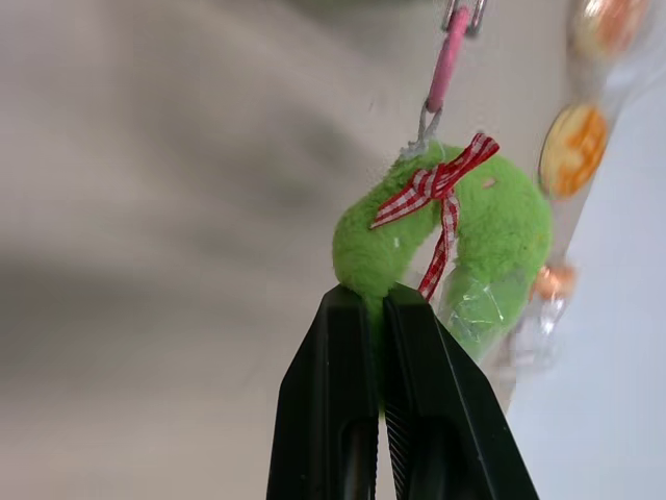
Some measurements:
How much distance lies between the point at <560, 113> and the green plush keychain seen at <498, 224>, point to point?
about 377 millimeters
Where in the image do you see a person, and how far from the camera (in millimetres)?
not visible
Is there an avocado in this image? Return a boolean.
false
